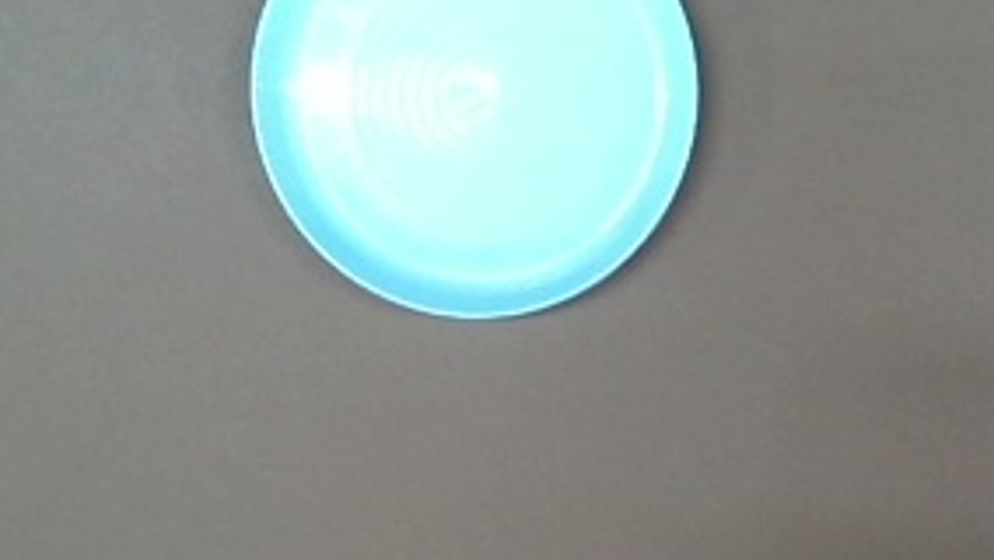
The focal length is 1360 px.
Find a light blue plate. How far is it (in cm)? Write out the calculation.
Position in the image: (474, 57)
Endpoints: (253, 89), (698, 89)
Span in the image = 698 - 253 = 445 px
Physical span ≈ 18.4 cm
Depth = focal length × physical span / span in the image = 1360 × 18.4 / 445 = 56.2 cm
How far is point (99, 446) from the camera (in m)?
0.602
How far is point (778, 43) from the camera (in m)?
0.576
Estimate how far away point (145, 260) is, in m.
0.589
